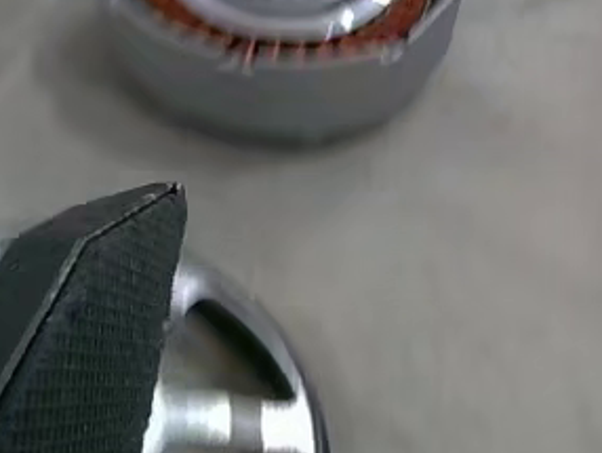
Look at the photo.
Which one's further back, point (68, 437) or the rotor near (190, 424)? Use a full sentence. Comparing the rotor near (190, 424) and point (68, 437), the more distant object is the rotor near (190, 424).
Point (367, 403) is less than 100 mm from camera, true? no
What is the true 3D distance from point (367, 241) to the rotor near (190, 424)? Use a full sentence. The direct distance between point (367, 241) and the rotor near (190, 424) works out to 59 mm.
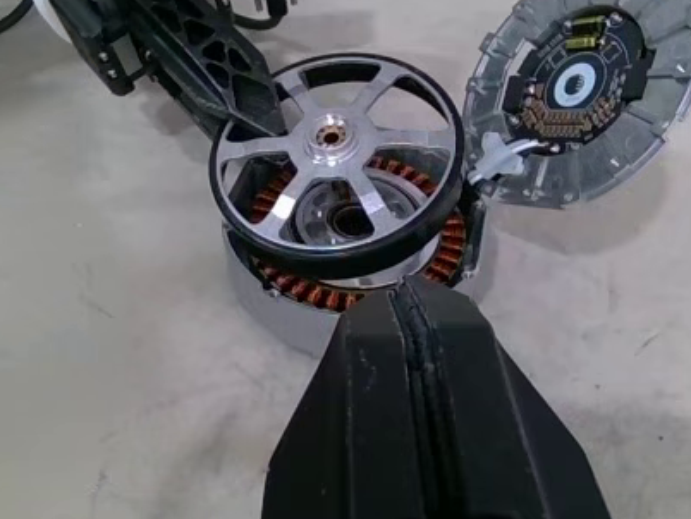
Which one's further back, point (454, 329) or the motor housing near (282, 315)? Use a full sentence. Comparing the motor housing near (282, 315) and point (454, 329), the more distant object is the motor housing near (282, 315).
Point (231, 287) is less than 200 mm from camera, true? no
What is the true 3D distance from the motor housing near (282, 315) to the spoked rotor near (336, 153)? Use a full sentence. The direct distance between the motor housing near (282, 315) and the spoked rotor near (336, 153) works out to 57 mm.
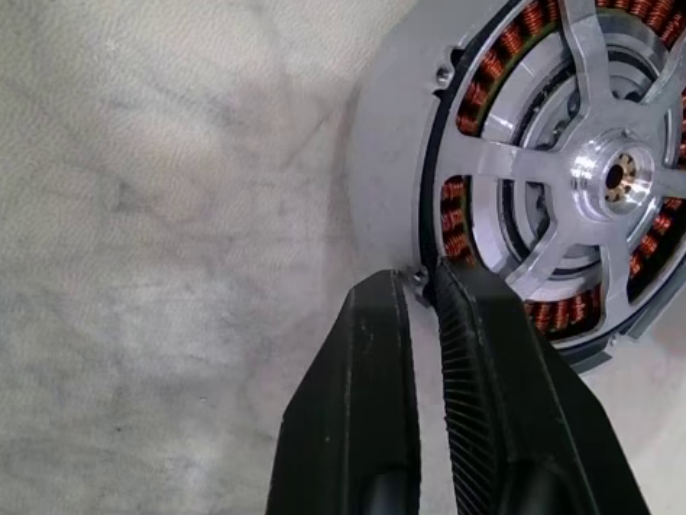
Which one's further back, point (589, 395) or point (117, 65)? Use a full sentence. Comparing point (117, 65) and point (589, 395), the more distant object is point (117, 65).
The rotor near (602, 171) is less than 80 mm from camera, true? no
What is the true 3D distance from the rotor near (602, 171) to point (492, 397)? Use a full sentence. The direct distance between the rotor near (602, 171) and point (492, 397) works out to 64 mm.
